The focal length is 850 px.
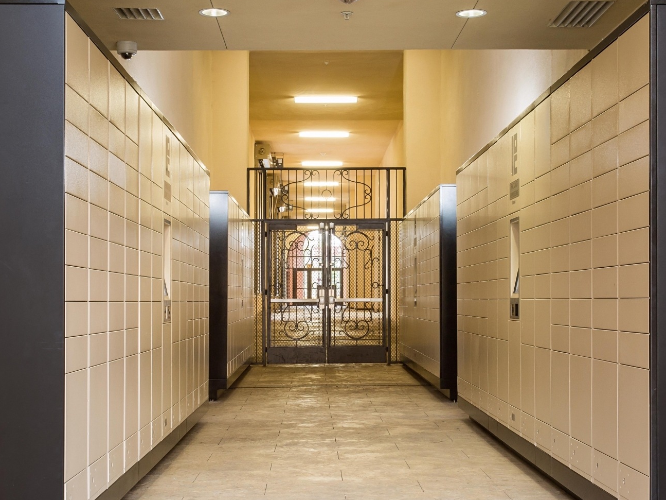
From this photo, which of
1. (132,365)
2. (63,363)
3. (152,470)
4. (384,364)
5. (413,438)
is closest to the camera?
(63,363)

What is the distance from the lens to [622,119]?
3812 mm

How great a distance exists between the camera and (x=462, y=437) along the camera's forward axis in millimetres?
6807

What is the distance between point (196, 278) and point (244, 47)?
79.8 inches

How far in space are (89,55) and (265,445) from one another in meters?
3.57

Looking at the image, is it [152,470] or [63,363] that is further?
[152,470]

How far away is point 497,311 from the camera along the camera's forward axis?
6.40m

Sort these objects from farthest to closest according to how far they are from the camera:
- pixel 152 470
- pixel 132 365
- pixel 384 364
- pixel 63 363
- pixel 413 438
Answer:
pixel 384 364 → pixel 413 438 → pixel 152 470 → pixel 132 365 → pixel 63 363

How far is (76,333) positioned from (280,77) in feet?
39.8

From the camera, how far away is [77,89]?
12.0 ft

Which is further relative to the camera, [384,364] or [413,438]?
[384,364]

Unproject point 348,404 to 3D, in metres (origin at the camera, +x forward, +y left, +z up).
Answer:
(8.85, -0.16, -1.62)

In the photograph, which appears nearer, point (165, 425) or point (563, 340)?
point (563, 340)

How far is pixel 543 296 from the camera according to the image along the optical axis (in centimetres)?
512

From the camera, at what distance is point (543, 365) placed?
16.7 feet

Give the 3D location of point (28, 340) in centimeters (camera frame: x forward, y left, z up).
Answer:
(340, 121, -36)

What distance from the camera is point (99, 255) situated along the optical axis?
12.9ft

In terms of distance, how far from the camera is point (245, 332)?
11.8 m

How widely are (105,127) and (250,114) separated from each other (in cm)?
1394

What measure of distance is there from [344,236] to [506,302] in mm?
8021

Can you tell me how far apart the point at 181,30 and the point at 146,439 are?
2.70 metres

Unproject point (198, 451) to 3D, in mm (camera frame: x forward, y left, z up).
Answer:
(6269, 992, -1486)

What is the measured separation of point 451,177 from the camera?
13.1 meters
